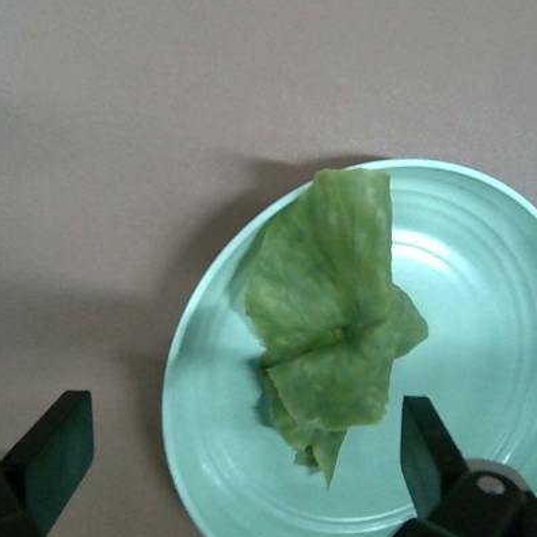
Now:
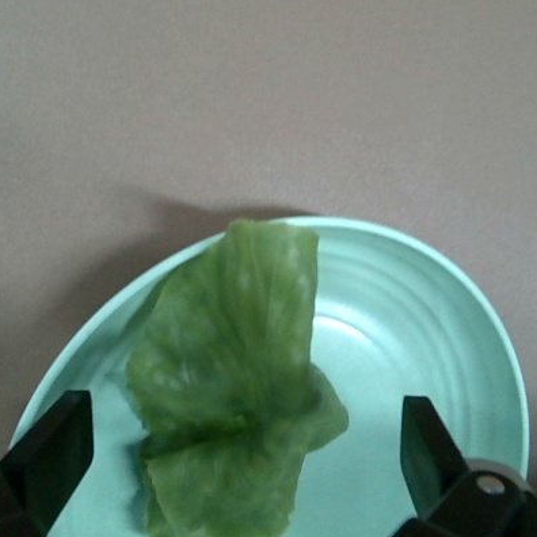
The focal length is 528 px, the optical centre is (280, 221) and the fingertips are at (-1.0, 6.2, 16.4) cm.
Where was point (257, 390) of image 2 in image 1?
[350, 305]
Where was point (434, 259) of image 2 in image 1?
[495, 187]
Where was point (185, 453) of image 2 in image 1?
[297, 360]
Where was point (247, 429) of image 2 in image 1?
[345, 339]
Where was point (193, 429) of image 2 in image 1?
[301, 342]
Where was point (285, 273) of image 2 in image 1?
[366, 208]
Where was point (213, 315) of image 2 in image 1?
[309, 248]
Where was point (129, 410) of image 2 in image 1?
[248, 331]
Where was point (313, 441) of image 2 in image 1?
[400, 346]
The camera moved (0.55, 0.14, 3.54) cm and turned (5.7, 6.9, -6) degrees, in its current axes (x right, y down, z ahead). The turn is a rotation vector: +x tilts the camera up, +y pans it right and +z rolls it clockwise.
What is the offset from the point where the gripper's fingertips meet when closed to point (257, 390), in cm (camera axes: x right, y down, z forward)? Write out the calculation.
Same point in image 1: (350, 305)
Lens distortion: small
With the camera's turn undone = (350, 305) rotated by (-5.7, -6.9, 6) degrees = (275, 363)
Disparity in y = 363 - 390 = -27 px
Pixels from centre = 363 - 221 = 142 px
Depth = (focal length × move down - pixels from centre × move ahead) / disparity = (528 × 0.14 - 142 × 3.54) / (-27) = (73.92 - 502.68) / (-27) = -428.76 / (-27) = 15.9 cm
Right of the camera = (x - centre x) × depth / focal length = (257 - 280) × 15.9 / 528 = -0.7 cm
Down from the camera = (y - centre y) × depth / focal length = (390 - 221) × 15.9 / 528 = 5.1 cm
Offset = (right, down, depth) - fingertips = (-0.7, 5.1, 15.9) - (-1.0, 6.2, 16.4) = (0.3, -1.1, -0.5) cm
Would the fingertips close on that exact spot? maybe
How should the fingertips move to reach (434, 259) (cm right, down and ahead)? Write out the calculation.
Same point in image 1: (495, 187)
Lens distortion: small, but the shift is too small to rely on once the turn is undone
Depth by eye ≈ 18.6 cm
Right of the camera = (x - centre x) × depth / focal length = (434 - 280) × 18.6 / 528 = 5.4 cm
Down from the camera = (y - centre y) × depth / focal length = (259 - 221) × 18.6 / 528 = 1.3 cm
Offset = (right, down, depth) - fingertips = (5.4, 1.3, 18.6) - (-1.0, 6.2, 16.4) = (6.4, -4.9, 2.2) cm
Would the fingertips close on that exact spot? no
